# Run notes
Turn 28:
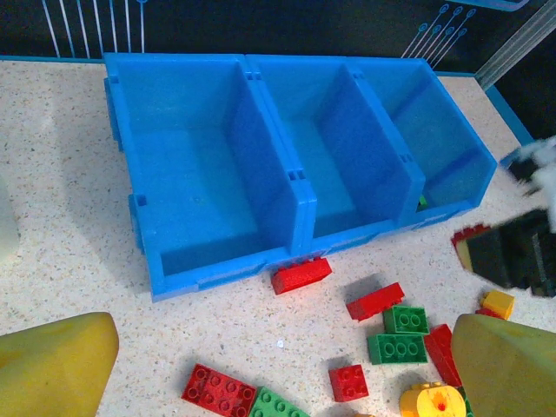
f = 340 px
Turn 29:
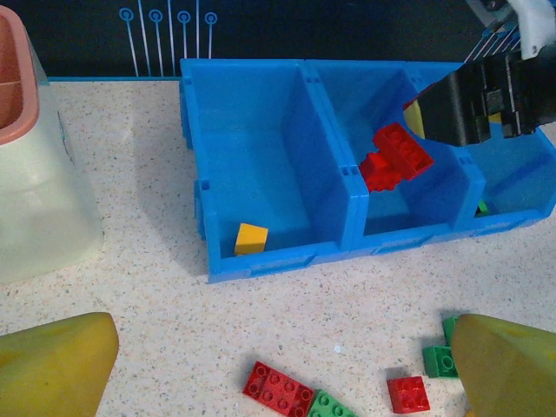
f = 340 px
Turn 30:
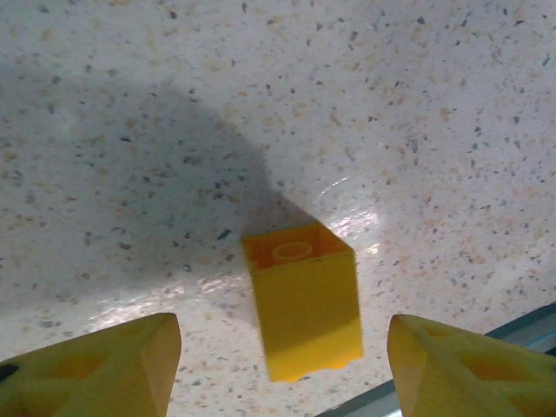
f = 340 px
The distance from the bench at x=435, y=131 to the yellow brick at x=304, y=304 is 8.2 cm.
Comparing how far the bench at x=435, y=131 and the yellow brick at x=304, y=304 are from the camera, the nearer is the yellow brick.
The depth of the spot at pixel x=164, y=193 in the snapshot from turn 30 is 11.2 cm.
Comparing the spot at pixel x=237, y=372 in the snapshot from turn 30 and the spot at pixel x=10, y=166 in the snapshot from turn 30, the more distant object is the spot at pixel x=237, y=372 in the snapshot from turn 30.
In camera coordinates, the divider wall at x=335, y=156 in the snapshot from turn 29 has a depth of 35.5 cm.
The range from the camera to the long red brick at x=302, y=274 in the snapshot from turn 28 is 38.1 cm.
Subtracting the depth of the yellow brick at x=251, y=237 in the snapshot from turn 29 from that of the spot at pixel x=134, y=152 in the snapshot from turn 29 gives 6.0 cm.
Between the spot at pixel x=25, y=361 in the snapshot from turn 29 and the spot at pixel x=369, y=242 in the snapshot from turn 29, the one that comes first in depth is the spot at pixel x=25, y=361 in the snapshot from turn 29.
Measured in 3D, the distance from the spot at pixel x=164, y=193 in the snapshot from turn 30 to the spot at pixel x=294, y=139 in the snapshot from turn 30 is 4.7 cm.
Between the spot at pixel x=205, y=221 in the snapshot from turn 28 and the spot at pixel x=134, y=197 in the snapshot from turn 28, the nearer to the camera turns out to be the spot at pixel x=134, y=197 in the snapshot from turn 28.
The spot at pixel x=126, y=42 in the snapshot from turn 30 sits 10.0 cm from the camera.
